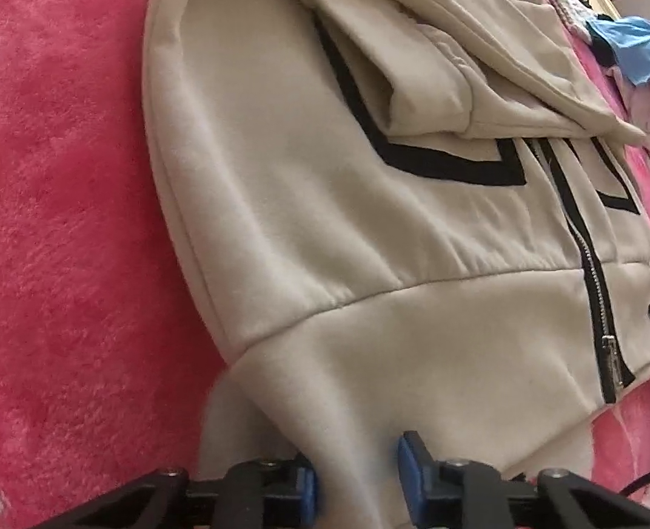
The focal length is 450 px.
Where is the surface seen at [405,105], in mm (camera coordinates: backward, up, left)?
(-187, 70, -34)

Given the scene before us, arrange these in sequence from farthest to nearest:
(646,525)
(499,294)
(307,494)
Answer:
(499,294), (307,494), (646,525)

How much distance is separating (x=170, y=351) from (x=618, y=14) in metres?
1.71

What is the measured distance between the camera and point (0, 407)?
0.09 m

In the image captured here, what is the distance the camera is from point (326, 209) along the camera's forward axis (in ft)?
0.52

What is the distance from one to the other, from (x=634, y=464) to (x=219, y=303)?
1.105ft

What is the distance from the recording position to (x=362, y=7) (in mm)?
196

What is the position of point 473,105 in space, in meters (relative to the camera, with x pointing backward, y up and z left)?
(-0.223, 0.087, -0.077)

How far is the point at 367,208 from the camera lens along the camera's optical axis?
17.0cm

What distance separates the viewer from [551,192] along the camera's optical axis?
10.23 inches

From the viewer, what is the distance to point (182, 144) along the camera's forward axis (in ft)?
0.42

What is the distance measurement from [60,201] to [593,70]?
797mm

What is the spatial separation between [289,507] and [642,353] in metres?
0.33

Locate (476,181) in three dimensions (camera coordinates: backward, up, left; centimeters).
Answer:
(-22.6, 4.5, -7.8)

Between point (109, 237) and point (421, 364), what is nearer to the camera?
point (109, 237)

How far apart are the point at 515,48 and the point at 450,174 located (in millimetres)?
215

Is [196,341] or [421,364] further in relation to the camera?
[421,364]

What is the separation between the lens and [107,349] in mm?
112

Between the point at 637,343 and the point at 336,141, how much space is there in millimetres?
282

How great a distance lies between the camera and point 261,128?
0.16 m

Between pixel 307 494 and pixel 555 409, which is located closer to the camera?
pixel 307 494

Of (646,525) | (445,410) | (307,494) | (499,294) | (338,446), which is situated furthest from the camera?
(499,294)

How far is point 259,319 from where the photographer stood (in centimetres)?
12.2
